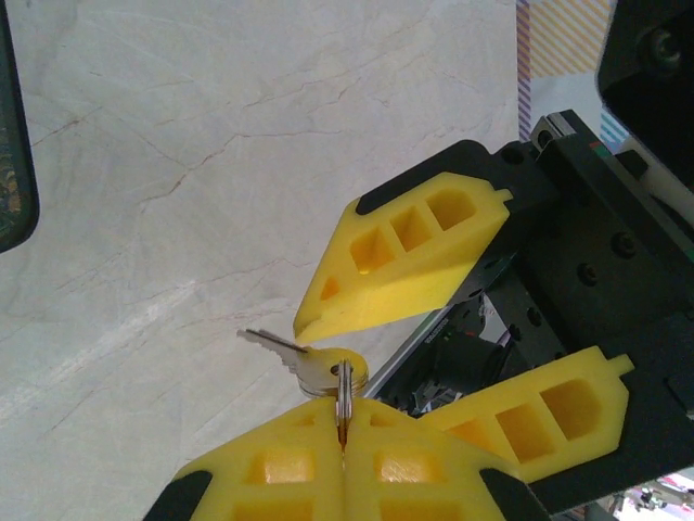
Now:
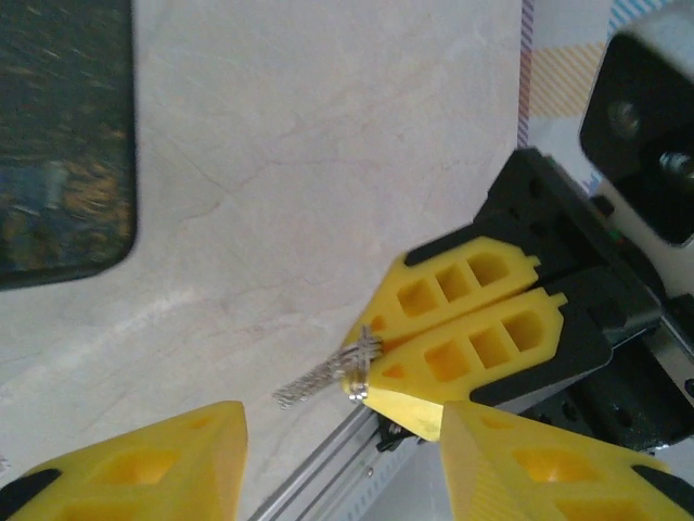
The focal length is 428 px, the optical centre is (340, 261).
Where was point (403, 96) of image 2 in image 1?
[385, 57]
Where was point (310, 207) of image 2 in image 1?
[287, 183]
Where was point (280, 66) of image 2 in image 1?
[238, 28]
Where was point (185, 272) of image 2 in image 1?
[148, 260]
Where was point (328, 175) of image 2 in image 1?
[304, 147]
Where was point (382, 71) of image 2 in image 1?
[358, 30]
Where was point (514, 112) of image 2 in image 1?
[513, 72]
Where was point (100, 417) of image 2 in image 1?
[65, 419]
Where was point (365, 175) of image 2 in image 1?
[348, 146]
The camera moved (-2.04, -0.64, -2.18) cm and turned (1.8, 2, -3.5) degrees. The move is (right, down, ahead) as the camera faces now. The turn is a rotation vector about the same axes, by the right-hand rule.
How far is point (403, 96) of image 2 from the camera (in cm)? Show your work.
Match in image 1: (385, 57)
Lens distortion: small
With the camera's turn undone = (385, 57) rotated by (-1.8, -2, 3.5) degrees = (381, 77)
Disparity in x = 381 − 403 = -22 px
Pixels from centre = 381 − 340 = 41 px
Depth = (focal length × move right − pixels from centre × move ahead) ÷ disparity = (428 × (-2.04) − 41 × (-2.18)) ÷ (-22) = (-873.12 − (-89.38)) ÷ (-22) = -783.74 ÷ (-22) = 35.6 cm
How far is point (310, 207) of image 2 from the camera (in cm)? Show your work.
Match in image 1: (287, 183)
Lens distortion: small
With the camera's turn undone = (287, 183) rotated by (-1.8, -2, 3.5) degrees = (277, 193)
Disparity in x = 277 − 310 = -33 px
Pixels from centre = 277 − 340 = -63 px
Depth = (focal length × move right − pixels from centre × move ahead) ÷ disparity = (428 × (-2.04) − (-63) × (-2.18)) ÷ (-33) = (-873.12 − 137.34) ÷ (-33) = -1010.46 ÷ (-33) = 30.6 cm
